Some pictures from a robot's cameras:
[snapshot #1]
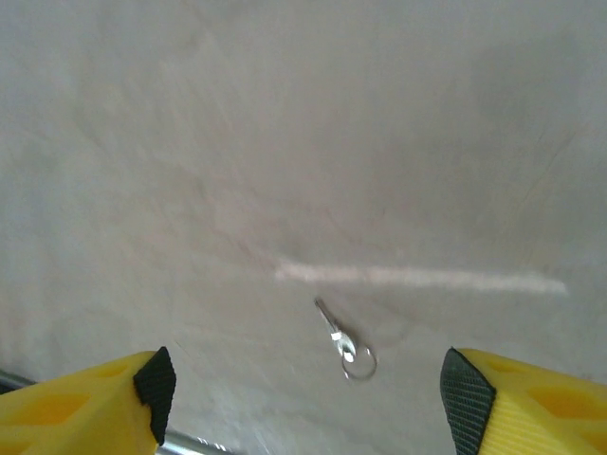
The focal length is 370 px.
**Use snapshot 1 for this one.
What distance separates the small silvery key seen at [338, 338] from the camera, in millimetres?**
roughly 171 mm

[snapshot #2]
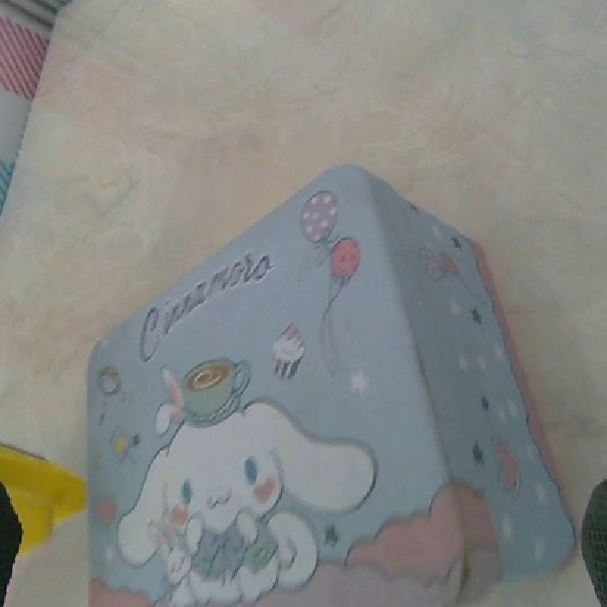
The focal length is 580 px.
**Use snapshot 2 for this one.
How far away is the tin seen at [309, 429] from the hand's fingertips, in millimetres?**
roughly 76 mm

